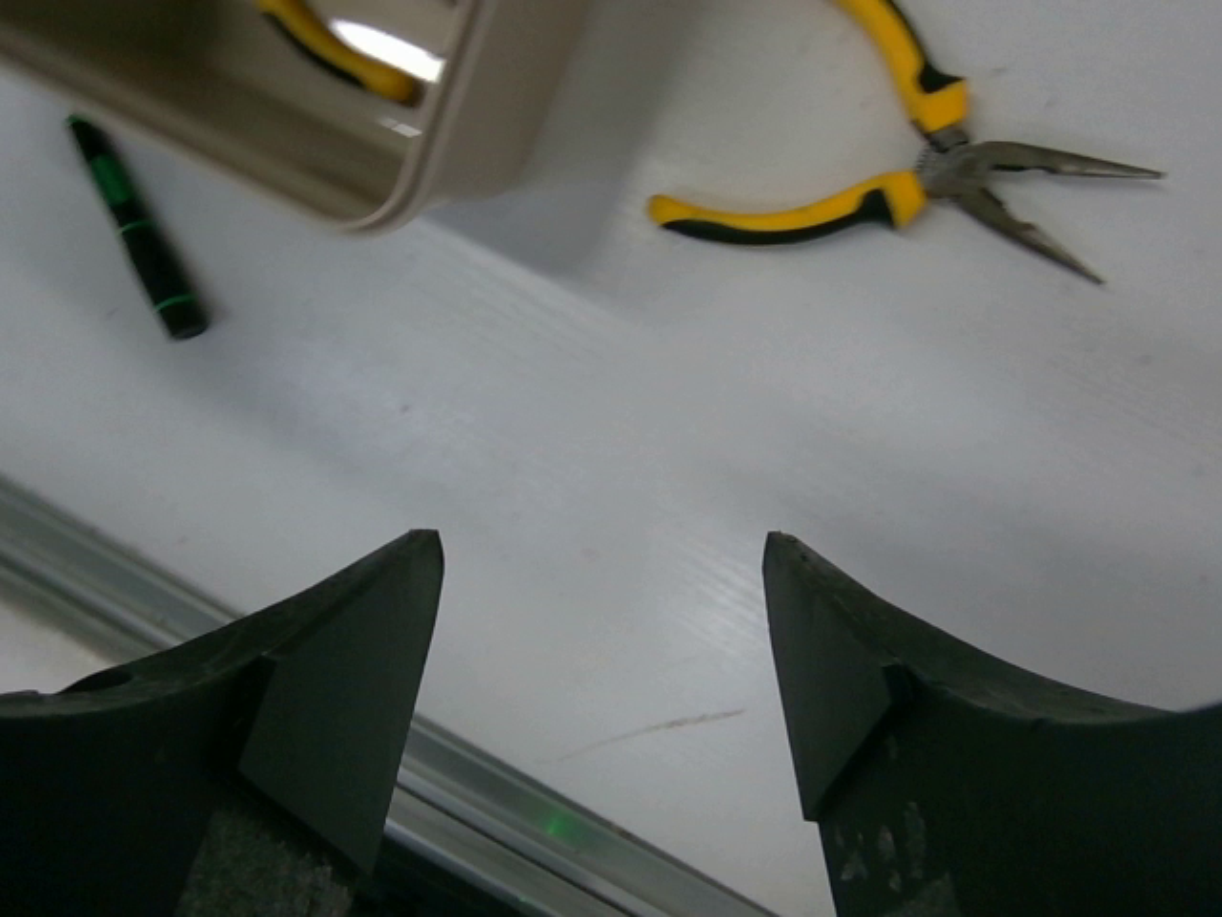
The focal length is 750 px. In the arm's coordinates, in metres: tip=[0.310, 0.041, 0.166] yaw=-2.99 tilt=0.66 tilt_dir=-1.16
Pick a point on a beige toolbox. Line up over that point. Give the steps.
Beige toolbox: at (100, 56)
Going straight down, the gripper lands at: (690, 414)
Offset right in the image ≈ -0.183 m
Offset up in the image ≈ 0.121 m
Image right, in the arm's axes = (cos(yaw), sin(yaw)) = (cos(-2.99), sin(-2.99)) = (-0.989, -0.151)
Image up, in the arm's axes = (-sin(yaw), cos(yaw)) = (0.151, -0.989)
Move = offset right * image right + offset up * image up = -0.183 * (-0.989, -0.151) + 0.121 * (0.151, -0.989) = (0.199, -0.092) m
New position = tip + move = (0.310, 0.041) + (0.199, -0.092) = (0.509, -0.051) m
Distance to move = sqrt(0.199^2 + (-0.092)^2) = 0.219 m
Lined up before the move (within 0.02 m)? 0.219 >= 0.02, so no
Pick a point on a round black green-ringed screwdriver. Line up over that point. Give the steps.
Round black green-ringed screwdriver: at (155, 262)
Going straight down, the gripper lands at: (690, 414)
Offset right in the image ≈ -0.225 m
Offset up in the image ≈ 0.059 m
Image right, in the arm's axes = (cos(yaw), sin(yaw)) = (cos(-2.99), sin(-2.99)) = (-0.989, -0.151)
Image up, in the arm's axes = (-sin(yaw), cos(yaw)) = (0.151, -0.989)
Move = offset right * image right + offset up * image up = -0.225 * (-0.989, -0.151) + 0.059 * (0.151, -0.989) = (0.231, -0.024) m
New position = tip + move = (0.310, 0.041) + (0.231, -0.024) = (0.541, 0.017) m
Distance to move = sqrt(0.231^2 + (-0.024)^2) = 0.232 m
Lined up before the move (within 0.02 m)? 0.232 >= 0.02, so no
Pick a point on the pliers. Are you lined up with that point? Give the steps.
Pliers: at (951, 170)
Going straight down, the gripper lands at: (690, 414)
Offset right in the image ≈ 0.085 m
Offset up in the image ≈ 0.086 m
Image right, in the arm's axes = (cos(yaw), sin(yaw)) = (cos(-2.99), sin(-2.99)) = (-0.989, -0.151)
Image up, in the arm's axes = (-sin(yaw), cos(yaw)) = (0.151, -0.989)
Move = offset right * image right + offset up * image up = 0.085 * (-0.989, -0.151) + 0.086 * (0.151, -0.989) = (-0.071, -0.098) m
New position = tip + move = (0.310, 0.041) + (-0.071, -0.098) = (0.239, -0.057) m
Distance to move = sqrt((-0.071)^2 + (-0.098)^2) = 0.121 m
Lined up (within 0.02 m)? 0.121 >= 0.02, so no
